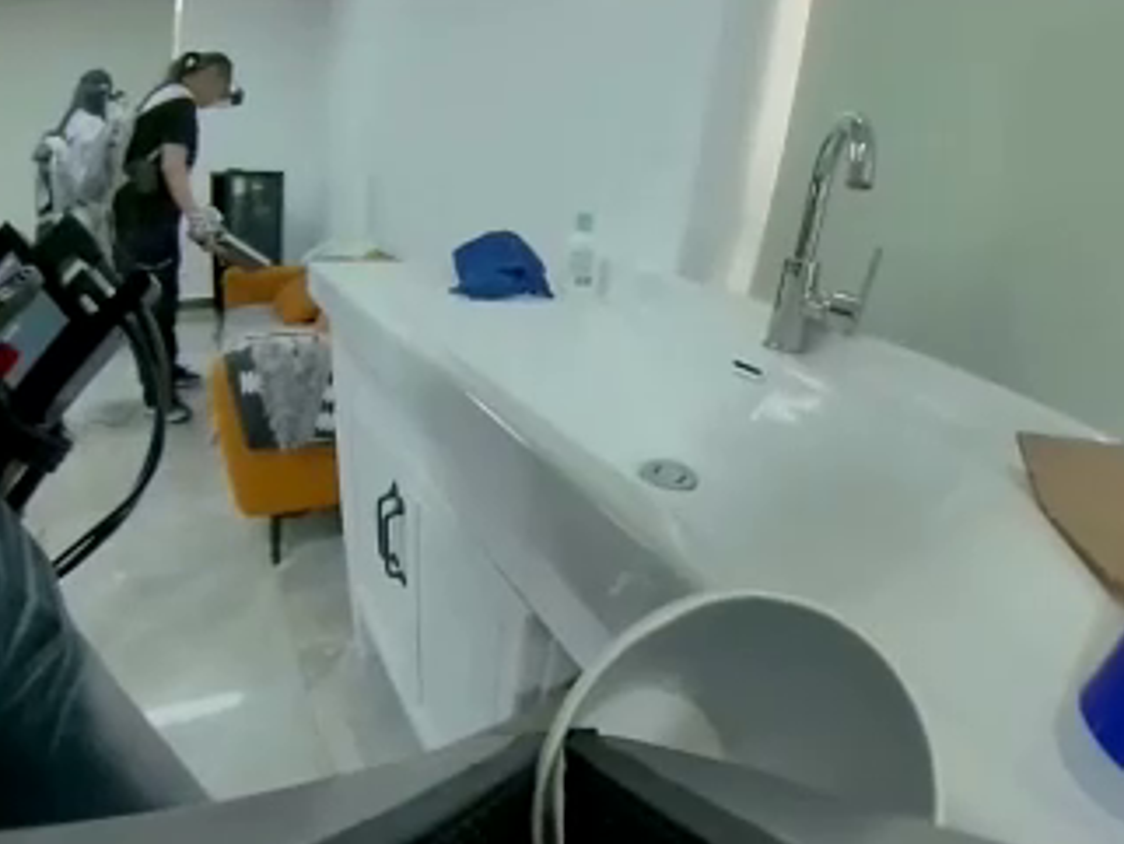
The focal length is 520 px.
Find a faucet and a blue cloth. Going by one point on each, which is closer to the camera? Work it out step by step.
Faucet: at (800, 302), depth: about 56.1 cm
Blue cloth: at (498, 264), depth: about 74.6 cm
Depths: 56.1 < 74.6
Answer: faucet
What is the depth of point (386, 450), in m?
0.611
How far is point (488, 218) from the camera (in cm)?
129.7
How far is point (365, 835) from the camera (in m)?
0.062
